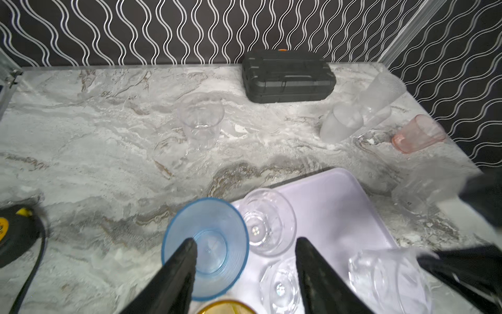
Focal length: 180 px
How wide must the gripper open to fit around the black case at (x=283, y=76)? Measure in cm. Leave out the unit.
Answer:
14.1
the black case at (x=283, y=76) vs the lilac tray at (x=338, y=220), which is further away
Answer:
black case
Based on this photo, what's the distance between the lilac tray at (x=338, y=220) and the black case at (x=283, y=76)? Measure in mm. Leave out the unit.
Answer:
329
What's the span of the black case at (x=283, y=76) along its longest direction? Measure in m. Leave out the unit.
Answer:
0.248
